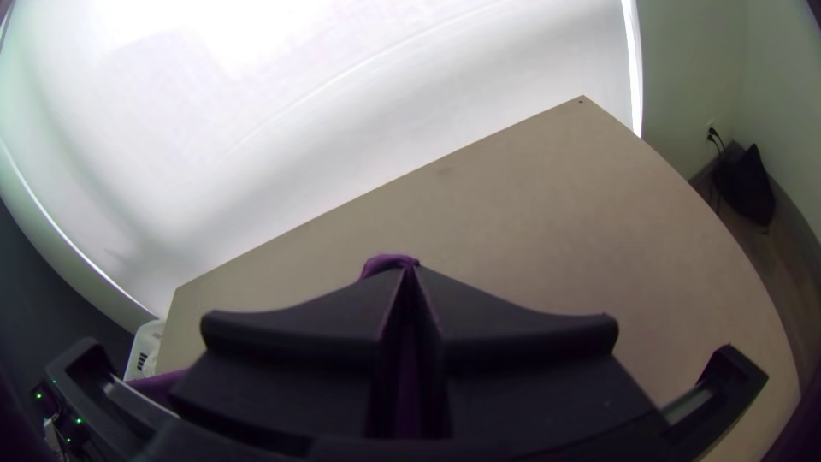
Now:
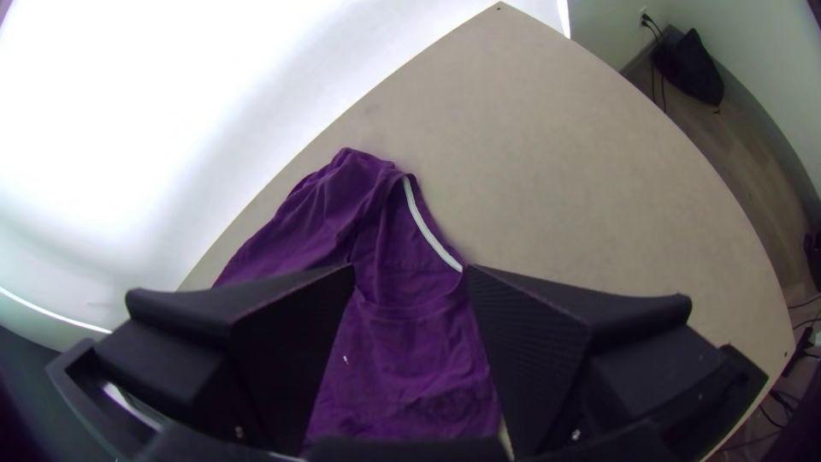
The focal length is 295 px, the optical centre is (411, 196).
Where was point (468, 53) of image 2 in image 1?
[546, 138]
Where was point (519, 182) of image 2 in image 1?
[571, 267]
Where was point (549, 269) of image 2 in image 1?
hidden
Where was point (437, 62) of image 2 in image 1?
[516, 141]
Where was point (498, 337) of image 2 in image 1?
on the gripper
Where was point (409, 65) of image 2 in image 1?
[489, 138]
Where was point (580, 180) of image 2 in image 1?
[629, 274]
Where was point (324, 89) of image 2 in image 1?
[404, 141]
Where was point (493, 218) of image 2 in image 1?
[537, 297]
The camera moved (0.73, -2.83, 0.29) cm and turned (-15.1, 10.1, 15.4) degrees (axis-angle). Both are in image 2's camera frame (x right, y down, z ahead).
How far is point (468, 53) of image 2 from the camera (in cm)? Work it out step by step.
In image 1: (546, 138)
Lens distortion: too large to triangulate
Estimated depth ≈ 41.5 cm
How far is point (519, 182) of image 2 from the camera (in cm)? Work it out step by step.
In image 1: (571, 267)
Lens distortion: too large to triangulate
Estimated depth ≈ 31.7 cm
